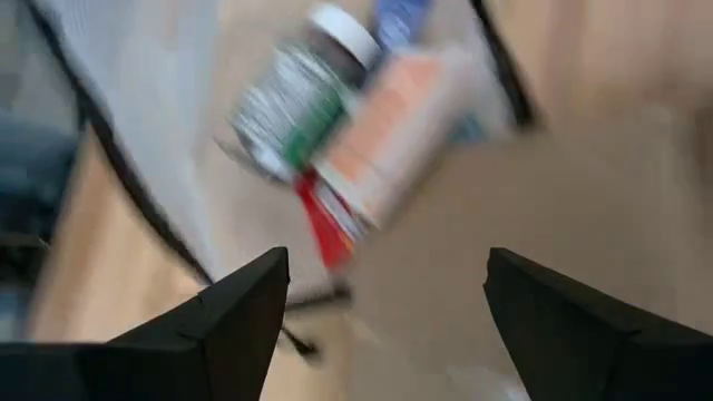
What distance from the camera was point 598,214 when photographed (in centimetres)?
21.3

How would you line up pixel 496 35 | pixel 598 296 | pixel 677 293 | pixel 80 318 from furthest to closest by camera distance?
pixel 80 318 > pixel 496 35 > pixel 677 293 > pixel 598 296

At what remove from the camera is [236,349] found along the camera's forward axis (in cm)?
6.9

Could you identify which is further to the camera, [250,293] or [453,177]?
[453,177]

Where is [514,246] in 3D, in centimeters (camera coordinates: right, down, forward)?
(9.9, 2.8, 22.5)

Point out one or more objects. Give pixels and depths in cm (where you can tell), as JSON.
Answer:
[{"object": "orange packet", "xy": [383, 140]}, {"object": "green-labelled bottle", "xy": [292, 106], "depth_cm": 23.9}]

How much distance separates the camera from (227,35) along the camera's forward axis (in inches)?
12.95

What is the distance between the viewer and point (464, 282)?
230 mm

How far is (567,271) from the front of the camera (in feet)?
0.70

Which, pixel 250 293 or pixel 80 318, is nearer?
pixel 250 293

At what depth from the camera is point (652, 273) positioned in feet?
0.66

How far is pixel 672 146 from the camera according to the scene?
0.680 ft

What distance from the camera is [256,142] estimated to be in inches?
9.53

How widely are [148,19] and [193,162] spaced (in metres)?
0.17

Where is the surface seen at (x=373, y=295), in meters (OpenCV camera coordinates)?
(0.013, 0.064, 0.247)

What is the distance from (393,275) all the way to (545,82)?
0.532ft

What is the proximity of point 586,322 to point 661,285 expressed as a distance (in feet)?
0.61

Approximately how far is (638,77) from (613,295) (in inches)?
5.26
